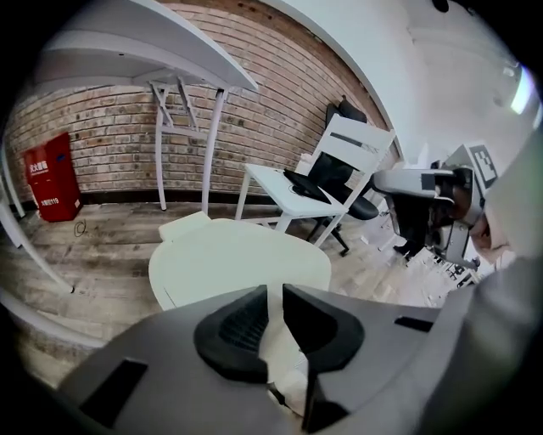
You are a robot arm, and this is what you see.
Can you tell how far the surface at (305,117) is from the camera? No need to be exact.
The surface at (305,117) appears at a camera distance of 80 centimetres.

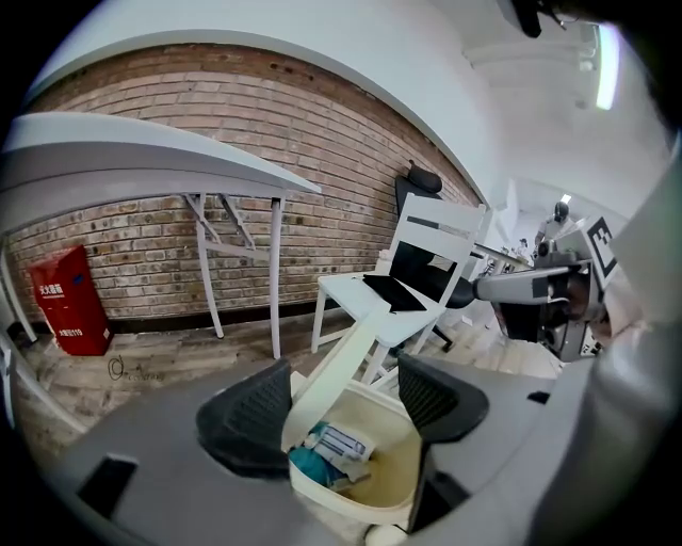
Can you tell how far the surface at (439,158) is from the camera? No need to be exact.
The surface at (439,158) appears at a camera distance of 111 centimetres.

